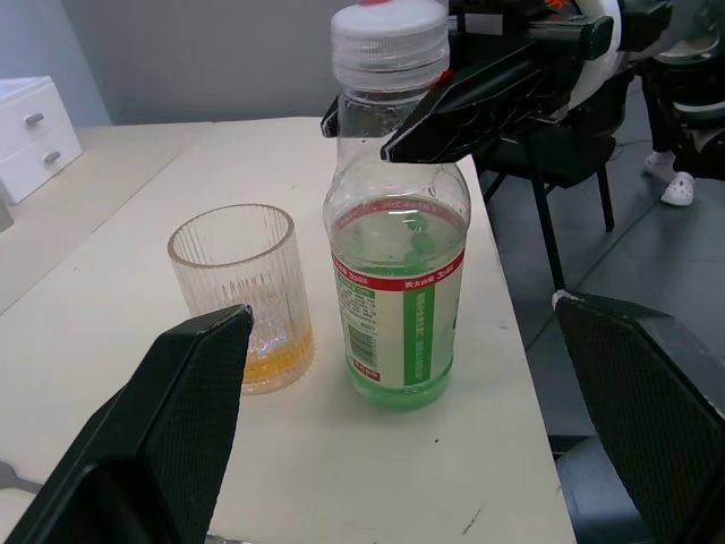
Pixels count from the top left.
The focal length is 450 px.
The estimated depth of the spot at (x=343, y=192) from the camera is 0.185 metres.
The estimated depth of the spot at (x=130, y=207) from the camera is 0.488 metres.
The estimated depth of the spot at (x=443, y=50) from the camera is 0.148 metres.
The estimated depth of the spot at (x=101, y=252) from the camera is 0.418 metres.
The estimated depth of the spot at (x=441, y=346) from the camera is 0.229 metres.
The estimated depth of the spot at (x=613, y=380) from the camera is 0.079 metres.
